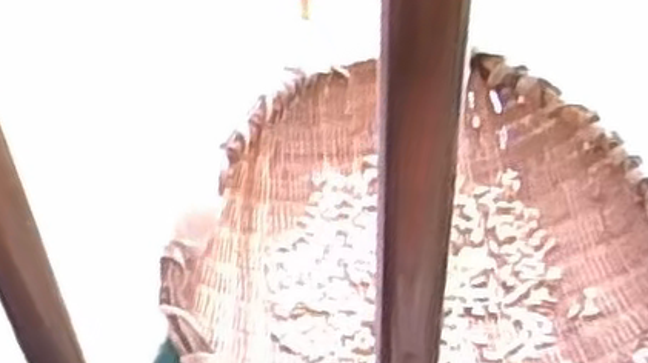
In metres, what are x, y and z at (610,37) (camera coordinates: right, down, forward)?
(0.237, -0.119, 0.884)

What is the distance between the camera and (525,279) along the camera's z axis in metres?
0.885

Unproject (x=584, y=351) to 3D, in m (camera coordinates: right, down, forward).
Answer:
(0.198, 0.130, 0.810)

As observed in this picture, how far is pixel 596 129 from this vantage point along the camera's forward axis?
0.890m

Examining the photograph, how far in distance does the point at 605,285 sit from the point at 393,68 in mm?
664

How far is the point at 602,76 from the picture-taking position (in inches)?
35.03

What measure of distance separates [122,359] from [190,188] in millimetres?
149

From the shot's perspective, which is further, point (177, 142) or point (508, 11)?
point (508, 11)

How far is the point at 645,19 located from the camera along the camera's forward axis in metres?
0.858

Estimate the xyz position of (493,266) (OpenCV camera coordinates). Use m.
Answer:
(0.145, 0.074, 0.909)

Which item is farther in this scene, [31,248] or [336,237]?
[336,237]

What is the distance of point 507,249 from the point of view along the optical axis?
0.913 metres

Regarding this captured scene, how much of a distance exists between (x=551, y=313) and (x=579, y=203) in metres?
0.104

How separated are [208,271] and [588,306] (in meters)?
0.308

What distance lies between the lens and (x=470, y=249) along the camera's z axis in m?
0.929

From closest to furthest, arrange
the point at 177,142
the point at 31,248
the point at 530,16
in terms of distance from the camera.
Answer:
the point at 31,248
the point at 177,142
the point at 530,16

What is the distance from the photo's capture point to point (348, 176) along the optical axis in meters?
0.980

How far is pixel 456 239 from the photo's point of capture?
93.8cm

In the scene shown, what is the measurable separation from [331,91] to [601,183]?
0.269 metres

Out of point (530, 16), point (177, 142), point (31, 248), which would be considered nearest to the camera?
point (31, 248)

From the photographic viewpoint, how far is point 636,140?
2.844ft

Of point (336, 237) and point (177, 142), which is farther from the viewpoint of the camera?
point (336, 237)

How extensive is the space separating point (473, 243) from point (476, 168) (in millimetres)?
84
